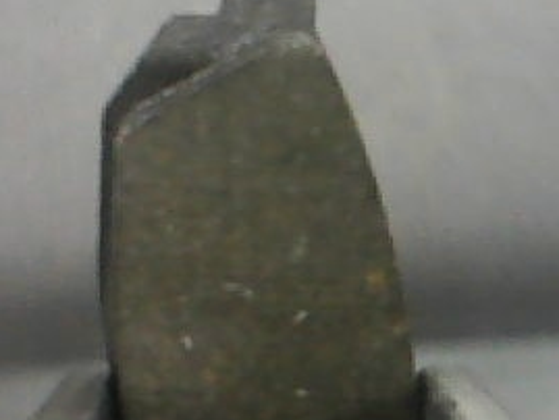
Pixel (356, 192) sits 4.2 inches from the camera.
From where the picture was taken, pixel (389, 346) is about 4.3 inches away.
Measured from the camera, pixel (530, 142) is 20.0 inches away.
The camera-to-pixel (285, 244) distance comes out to 4.2 inches.
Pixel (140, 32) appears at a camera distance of 22.5 inches.
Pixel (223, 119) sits 4.2 inches from the camera.
